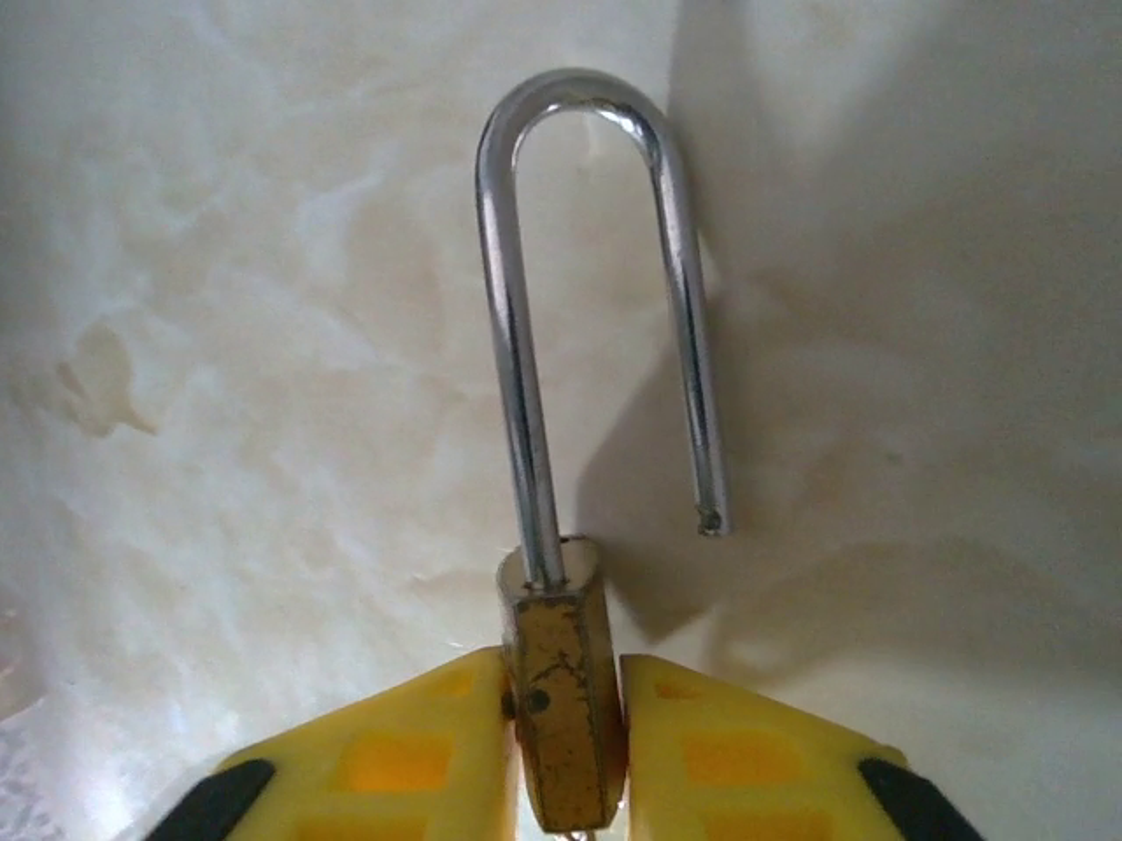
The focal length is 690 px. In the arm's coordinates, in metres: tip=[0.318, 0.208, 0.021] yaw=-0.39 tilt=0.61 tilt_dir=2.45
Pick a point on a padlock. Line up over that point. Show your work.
Padlock: at (563, 703)
Spot straight below the gripper: (606, 649)
Offset right in the image ≈ 0.007 m (measured parallel to the ground, though from here the point appears left of the landing spot)
Offset up in the image ≈ 0.007 m (measured parallel to the ground, though from here the point appears below the landing spot)
Image right, in the arm's axes = (cos(yaw), sin(yaw)) = (cos(-0.39), sin(-0.39)) = (0.925, -0.380)
Image up, in the arm's axes = (-sin(yaw), cos(yaw)) = (0.380, 0.925)
Move = offset right × image right + offset up × image up = 0.007 × (0.925, -0.380) + 0.007 × (0.380, 0.925) = (0.009, 0.004) m
New position = tip + move = (0.318, 0.208) + (0.009, 0.004) = (0.327, 0.212) m
Distance to move = √(0.009² + 0.004²) = 0.010 m
Lined up before moving (within 0.02 m)? 0.010 < 0.02, so yes
